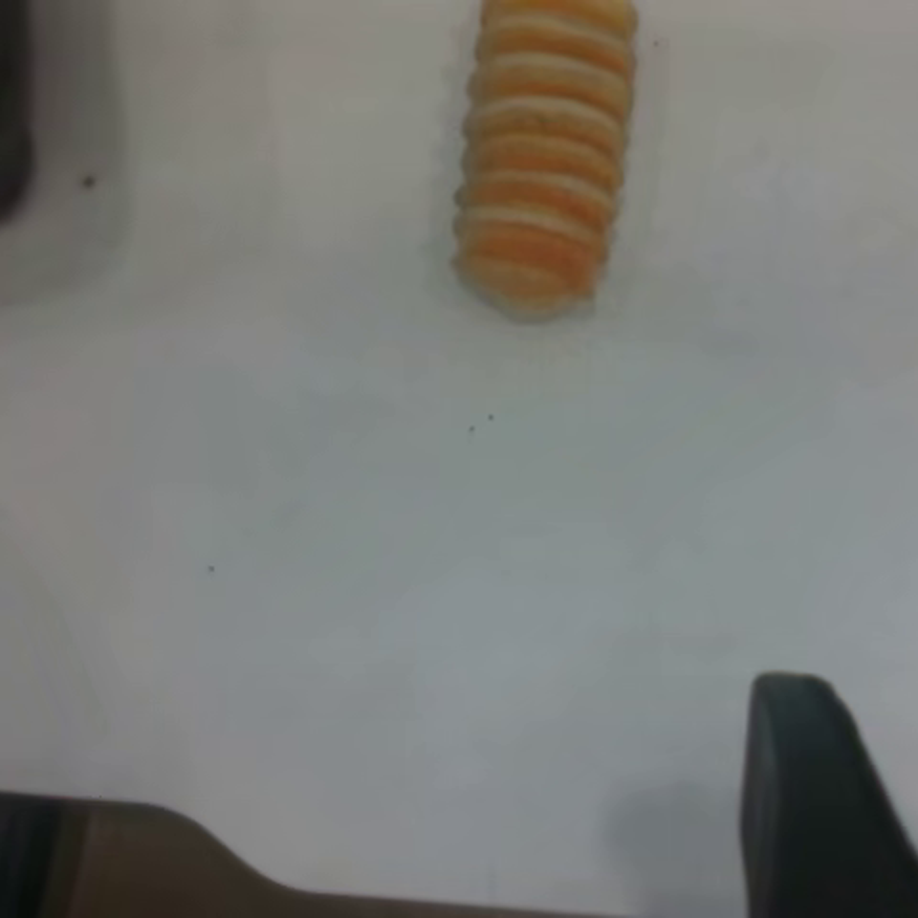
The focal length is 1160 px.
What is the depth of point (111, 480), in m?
0.447
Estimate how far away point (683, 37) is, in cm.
48.8
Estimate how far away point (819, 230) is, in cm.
46.4
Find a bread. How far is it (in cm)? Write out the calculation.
Pixel: (546, 163)
Edges: (467, 145), (625, 164)
Span in the image = sqrt((625 - 467)^2 + (164 - 145)^2) = 159 px
Real span ≈ 6.0 cm
Distance from the camera = focal length * real span / span in the image = 1160 * 6.0 / 159 = 43.8 cm
